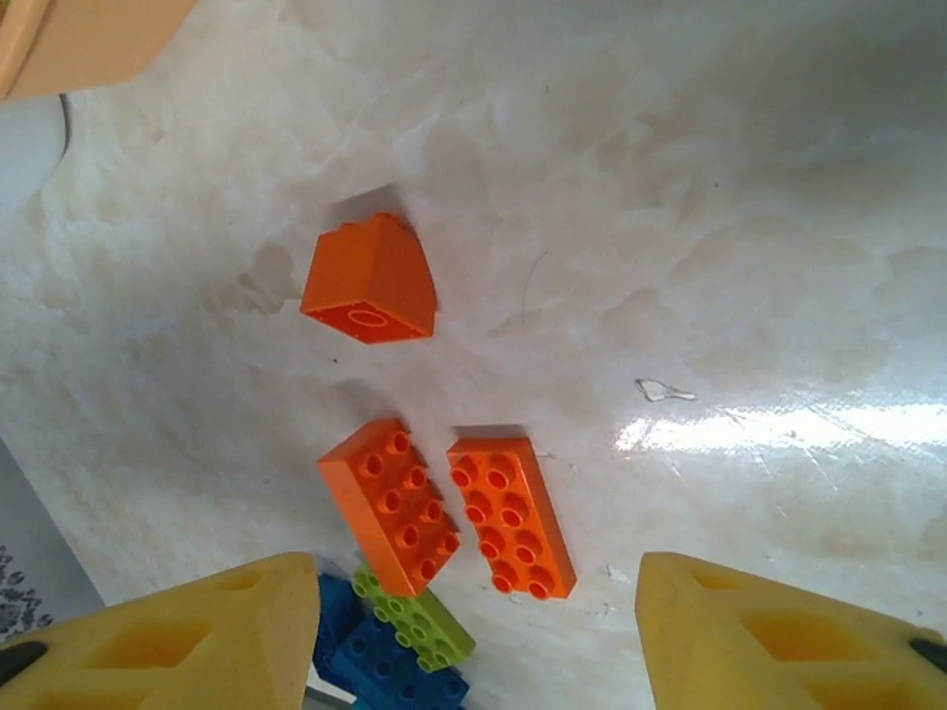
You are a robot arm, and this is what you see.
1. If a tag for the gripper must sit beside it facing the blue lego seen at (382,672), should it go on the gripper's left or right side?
left
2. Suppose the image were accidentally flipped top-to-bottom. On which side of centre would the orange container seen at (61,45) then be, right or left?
left
